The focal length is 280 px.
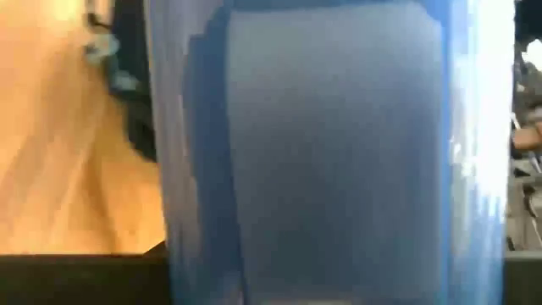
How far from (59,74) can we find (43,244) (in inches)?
4.97

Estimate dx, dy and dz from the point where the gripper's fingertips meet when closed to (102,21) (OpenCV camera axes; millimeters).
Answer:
(-160, -136, 133)

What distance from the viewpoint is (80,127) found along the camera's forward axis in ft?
0.680

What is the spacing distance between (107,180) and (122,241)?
4.7 centimetres

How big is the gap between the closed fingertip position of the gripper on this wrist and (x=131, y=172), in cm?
16.5

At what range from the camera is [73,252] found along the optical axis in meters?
0.181

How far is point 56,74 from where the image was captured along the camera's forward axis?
0.209 m

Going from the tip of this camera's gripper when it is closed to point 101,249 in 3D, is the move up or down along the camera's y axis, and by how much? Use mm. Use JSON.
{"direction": "down", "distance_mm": 49}

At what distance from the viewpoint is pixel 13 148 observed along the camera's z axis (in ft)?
0.591

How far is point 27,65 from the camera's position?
199 millimetres

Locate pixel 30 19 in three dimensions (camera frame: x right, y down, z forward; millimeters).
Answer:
(-186, -104, 210)

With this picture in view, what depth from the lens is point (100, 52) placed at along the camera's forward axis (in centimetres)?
22.5

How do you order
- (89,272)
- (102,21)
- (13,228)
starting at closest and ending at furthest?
(89,272)
(13,228)
(102,21)

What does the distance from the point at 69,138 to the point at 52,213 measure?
5.5 cm

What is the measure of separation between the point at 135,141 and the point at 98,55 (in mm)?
81

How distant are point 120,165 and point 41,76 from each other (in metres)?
0.085

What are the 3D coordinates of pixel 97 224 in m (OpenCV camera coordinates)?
(-0.124, 0.051, 0.195)

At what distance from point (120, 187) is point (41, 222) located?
0.051 metres

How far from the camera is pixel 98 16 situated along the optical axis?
241 millimetres

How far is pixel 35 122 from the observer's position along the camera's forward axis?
0.629ft

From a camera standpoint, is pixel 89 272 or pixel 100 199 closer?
pixel 89 272

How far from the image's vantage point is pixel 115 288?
0.115ft

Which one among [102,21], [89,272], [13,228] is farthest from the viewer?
[102,21]

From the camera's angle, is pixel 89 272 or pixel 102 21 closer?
pixel 89 272

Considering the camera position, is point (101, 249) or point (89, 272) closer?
point (89, 272)

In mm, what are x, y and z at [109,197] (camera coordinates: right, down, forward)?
(-121, 33, 205)

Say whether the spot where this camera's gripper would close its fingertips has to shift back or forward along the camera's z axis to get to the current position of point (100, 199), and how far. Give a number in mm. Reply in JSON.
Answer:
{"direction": "forward", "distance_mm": 91}
